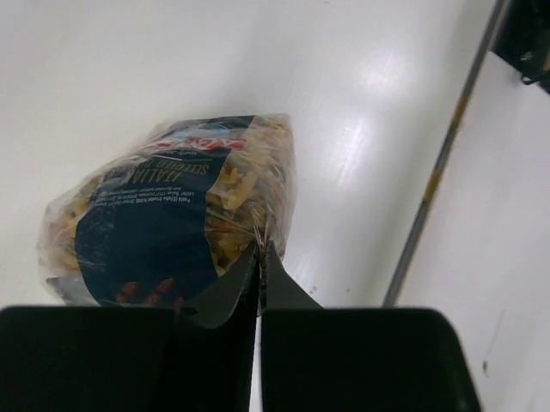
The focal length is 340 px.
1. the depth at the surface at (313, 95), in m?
0.356
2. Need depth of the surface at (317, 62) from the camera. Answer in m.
0.359
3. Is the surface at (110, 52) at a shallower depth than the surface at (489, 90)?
yes
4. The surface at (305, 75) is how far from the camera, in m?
0.355
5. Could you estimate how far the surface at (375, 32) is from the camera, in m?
0.378
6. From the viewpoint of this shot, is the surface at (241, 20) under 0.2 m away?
no
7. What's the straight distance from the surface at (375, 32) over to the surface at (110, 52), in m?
0.279
